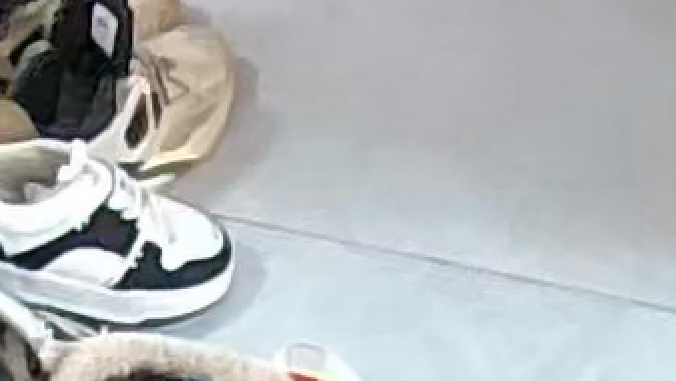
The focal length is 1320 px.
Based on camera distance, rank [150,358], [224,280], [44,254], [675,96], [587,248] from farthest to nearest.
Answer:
[675,96] > [587,248] > [224,280] > [44,254] > [150,358]

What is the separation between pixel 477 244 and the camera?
103.5 cm

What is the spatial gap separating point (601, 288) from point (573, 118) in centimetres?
19.9

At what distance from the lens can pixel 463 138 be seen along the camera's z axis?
1.127 meters

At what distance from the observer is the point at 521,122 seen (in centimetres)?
114.8

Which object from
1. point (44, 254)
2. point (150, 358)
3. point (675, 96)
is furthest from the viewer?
point (675, 96)

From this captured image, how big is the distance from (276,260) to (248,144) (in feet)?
0.421

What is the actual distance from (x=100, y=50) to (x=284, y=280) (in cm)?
22.1

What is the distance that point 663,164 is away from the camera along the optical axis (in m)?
1.117

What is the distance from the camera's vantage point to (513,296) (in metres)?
0.995

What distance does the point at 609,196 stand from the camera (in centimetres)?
108.3

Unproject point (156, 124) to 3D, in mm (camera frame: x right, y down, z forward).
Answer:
(-138, -50, 996)

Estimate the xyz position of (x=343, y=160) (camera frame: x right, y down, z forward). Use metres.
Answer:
(0.004, -0.025, 1.091)

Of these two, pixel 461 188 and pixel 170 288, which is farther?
pixel 461 188

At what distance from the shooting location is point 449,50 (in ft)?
3.948

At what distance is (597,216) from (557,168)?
0.062 metres

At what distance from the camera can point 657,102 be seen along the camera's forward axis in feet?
3.848

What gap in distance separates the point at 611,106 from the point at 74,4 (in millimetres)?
472

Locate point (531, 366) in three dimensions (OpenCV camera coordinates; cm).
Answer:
(13.3, 12.2, 94.0)

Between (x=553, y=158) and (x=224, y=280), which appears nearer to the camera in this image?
(x=224, y=280)

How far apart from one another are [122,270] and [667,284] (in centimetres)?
40.7

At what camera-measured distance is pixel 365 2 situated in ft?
4.093

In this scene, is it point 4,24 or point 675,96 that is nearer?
point 4,24
